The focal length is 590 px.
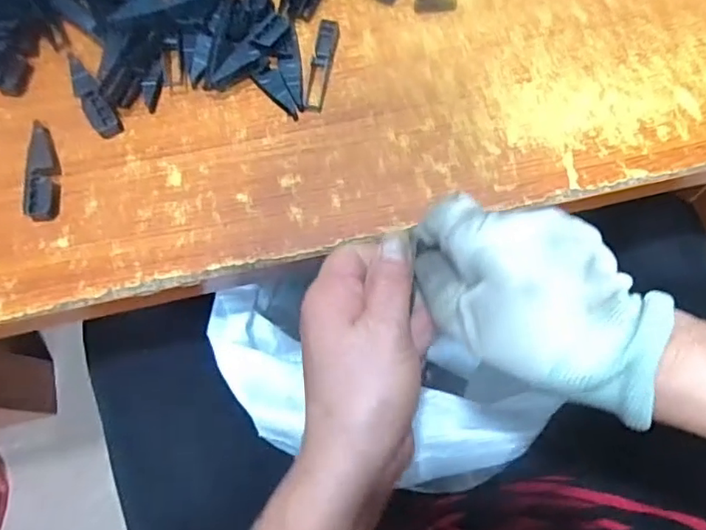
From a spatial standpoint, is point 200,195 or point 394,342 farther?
point 200,195

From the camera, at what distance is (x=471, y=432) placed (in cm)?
41.8

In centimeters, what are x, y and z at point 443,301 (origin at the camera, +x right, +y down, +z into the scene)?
(4.5, 1.8, 28.4)

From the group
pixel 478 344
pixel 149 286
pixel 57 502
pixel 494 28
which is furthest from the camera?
pixel 57 502

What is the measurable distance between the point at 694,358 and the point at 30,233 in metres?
0.379

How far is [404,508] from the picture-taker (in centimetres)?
41.7

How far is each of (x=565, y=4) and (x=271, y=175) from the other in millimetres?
249

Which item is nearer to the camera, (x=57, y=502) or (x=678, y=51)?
(x=678, y=51)

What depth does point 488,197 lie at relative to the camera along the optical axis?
0.378 m

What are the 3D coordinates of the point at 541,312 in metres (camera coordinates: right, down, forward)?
(0.082, 0.021, 0.250)

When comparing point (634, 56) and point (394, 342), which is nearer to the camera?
point (394, 342)

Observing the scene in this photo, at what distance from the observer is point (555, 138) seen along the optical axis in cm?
38.9

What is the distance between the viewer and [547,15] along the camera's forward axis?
419 millimetres

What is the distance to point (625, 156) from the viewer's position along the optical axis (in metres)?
0.381

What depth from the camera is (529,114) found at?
39.5 centimetres

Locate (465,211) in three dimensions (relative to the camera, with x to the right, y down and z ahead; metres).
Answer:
(0.055, -0.026, 0.279)

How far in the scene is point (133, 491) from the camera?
0.471 metres

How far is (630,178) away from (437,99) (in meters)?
0.141

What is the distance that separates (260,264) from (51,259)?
0.415ft

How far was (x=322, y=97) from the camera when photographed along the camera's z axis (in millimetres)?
409

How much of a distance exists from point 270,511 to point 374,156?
22.6cm

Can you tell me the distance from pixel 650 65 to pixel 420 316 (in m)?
0.264

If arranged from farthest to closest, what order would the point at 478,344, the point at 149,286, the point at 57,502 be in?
the point at 57,502
the point at 149,286
the point at 478,344
